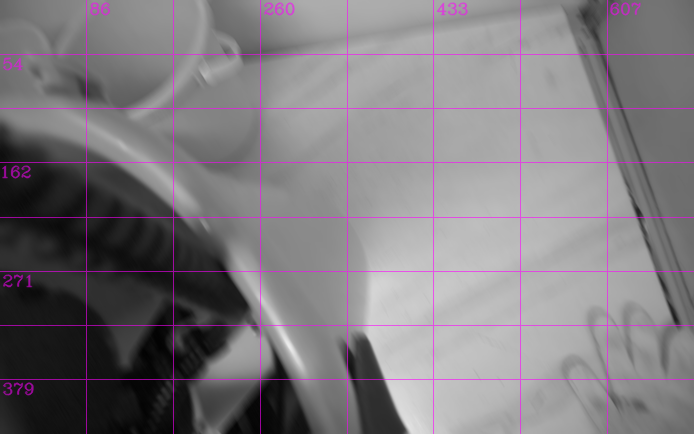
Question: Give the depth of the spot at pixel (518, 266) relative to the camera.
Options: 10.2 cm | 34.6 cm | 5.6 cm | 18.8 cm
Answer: 34.6 cm

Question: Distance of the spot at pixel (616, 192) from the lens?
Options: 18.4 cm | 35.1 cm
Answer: 35.1 cm

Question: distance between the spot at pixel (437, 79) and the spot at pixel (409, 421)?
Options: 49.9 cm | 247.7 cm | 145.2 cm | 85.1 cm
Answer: 49.9 cm

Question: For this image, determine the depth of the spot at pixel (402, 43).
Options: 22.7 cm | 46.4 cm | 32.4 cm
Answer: 46.4 cm

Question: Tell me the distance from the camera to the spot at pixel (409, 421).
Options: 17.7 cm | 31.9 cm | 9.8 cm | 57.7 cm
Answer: 31.9 cm

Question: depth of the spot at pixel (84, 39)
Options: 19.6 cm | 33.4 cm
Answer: 33.4 cm

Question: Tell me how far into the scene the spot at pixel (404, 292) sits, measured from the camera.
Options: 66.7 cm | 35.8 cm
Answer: 35.8 cm

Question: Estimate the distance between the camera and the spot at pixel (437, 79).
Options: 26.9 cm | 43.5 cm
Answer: 43.5 cm

